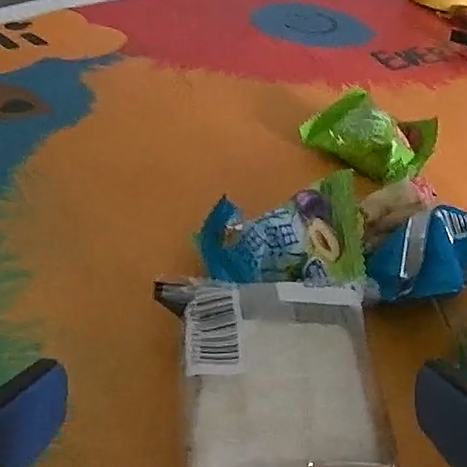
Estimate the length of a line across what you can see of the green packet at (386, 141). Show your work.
Physical size ~ 5.9 cm
Edge pixels: (317, 113), (428, 159)
Size in pixels = sqrt((428 - 317)**2 + (159 - 113)**2) = 120 px
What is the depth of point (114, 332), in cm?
20.0
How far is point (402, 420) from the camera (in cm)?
18.3
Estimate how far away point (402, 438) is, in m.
0.18
